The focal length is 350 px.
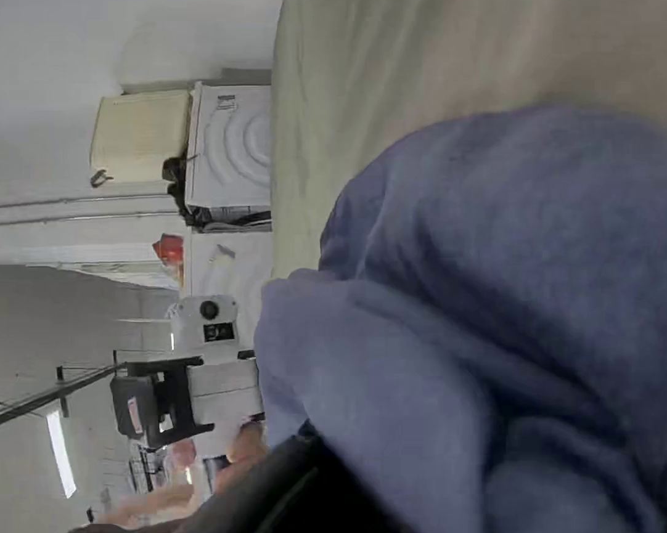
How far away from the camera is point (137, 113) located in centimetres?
131.5

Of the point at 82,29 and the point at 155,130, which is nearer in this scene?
the point at 82,29

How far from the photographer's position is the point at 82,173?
193.9 cm

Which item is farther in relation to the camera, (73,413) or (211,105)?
(73,413)

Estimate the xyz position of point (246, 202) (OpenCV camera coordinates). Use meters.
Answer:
(-0.325, -0.237, 1.262)

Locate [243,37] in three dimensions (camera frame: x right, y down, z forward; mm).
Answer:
(-370, -913, 1180)

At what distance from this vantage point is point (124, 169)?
4.444ft

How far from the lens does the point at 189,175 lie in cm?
123.3

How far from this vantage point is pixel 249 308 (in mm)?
1230

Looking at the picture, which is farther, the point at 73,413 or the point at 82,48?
the point at 73,413

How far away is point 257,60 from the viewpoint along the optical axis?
52.73 inches

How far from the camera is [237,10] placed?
1.019 metres

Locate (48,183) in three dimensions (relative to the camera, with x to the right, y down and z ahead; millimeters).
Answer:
(-1999, -560, 1876)

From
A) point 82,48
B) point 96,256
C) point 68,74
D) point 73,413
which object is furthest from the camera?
point 73,413

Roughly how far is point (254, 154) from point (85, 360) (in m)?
3.463

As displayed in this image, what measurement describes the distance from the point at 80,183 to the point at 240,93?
57.71 inches

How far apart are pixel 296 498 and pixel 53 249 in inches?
107.30

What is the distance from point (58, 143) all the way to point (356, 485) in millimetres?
2546

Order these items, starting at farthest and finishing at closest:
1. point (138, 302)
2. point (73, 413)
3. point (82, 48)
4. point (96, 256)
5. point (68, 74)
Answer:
point (138, 302), point (73, 413), point (96, 256), point (68, 74), point (82, 48)

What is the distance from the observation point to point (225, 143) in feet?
4.188

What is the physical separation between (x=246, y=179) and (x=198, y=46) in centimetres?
62.7

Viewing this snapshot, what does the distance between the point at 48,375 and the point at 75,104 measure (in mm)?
2866

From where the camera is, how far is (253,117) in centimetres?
131.5
